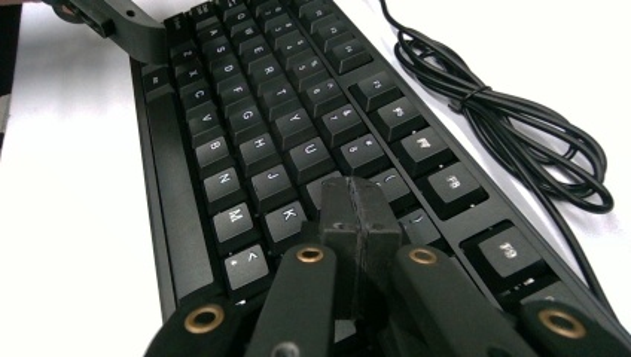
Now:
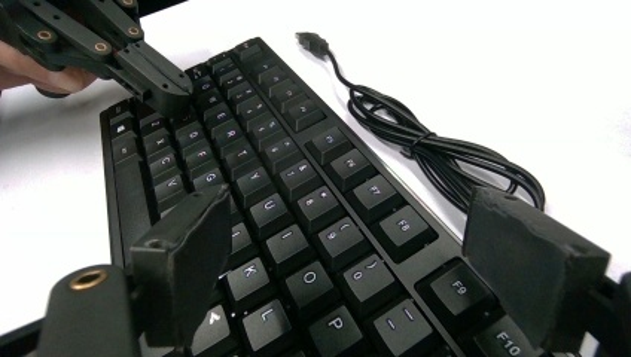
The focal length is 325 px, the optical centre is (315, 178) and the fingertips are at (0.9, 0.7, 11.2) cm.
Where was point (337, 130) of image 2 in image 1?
[385, 75]
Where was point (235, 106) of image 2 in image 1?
[274, 40]
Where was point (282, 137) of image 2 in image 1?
[324, 78]
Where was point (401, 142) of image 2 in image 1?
[451, 94]
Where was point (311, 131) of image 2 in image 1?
[357, 74]
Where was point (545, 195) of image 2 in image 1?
[606, 163]
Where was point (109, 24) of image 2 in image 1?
out of view
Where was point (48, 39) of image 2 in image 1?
out of view
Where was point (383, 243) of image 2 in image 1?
[428, 198]
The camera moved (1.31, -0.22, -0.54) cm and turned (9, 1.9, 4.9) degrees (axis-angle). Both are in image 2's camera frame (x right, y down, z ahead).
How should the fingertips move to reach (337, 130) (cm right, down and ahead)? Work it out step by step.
In image 1: (385, 75)
Lens distortion: small
With the camera's turn undone = (385, 75) rotated by (-9, -1.9, -4.9) degrees = (365, 124)
Parallax in x = 365 − 337 = 28 px
Pixels from centre = 365 − 315 = 50 px
Depth = (focal length × move right − pixels from centre × move ahead) / parallax = (325 × 1.31 − 50 × (-0.54)) / 28 = (425.75 − (-27)) / 28 = 452.75 / 28 = 16.2 cm
Right of the camera = (x − centre x) × depth / focal length = (337 − 315) × 16.2 / 325 = 1.1 cm
Down from the camera = (y − centre y) × depth / focal length = (130 − 178) × 16.2 / 325 = -2.4 cm
From the fingertips = (right, down, depth) − fingertips = (1.1, -2.4, 16.2) − (0.9, 0.7, 11.2) = (0.2, -3.1, 5.0) cm
Between the fingers? no
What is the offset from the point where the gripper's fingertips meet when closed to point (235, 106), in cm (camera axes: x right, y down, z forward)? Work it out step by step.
In image 1: (274, 40)
Lens distortion: small
With the camera's turn undone = (274, 40) rotated by (-9, -1.9, -4.9) degrees = (256, 101)
Parallax in x = 256 − 235 = 21 px
Pixels from centre = 256 − 315 = -59 px
Depth = (focal length × move right − pixels from centre × move ahead) / parallax = (325 × 1.31 − (-59) × (-0.54)) / 21 = (425.75 − 31.86) / 21 = 393.89 / 21 = 18.8 cm
Right of the camera = (x − centre x) × depth / focal length = (235 − 315) × 18.8 / 325 = -4.6 cm
Down from the camera = (y − centre y) × depth / focal length = (106 − 178) × 18.8 / 325 = -4.2 cm
From the fingertips = (right, down, depth) − fingertips = (-4.6, -4.2, 18.8) − (0.9, 0.7, 11.2) = (-5.5, -4.9, 7.6) cm
Between the fingers? no
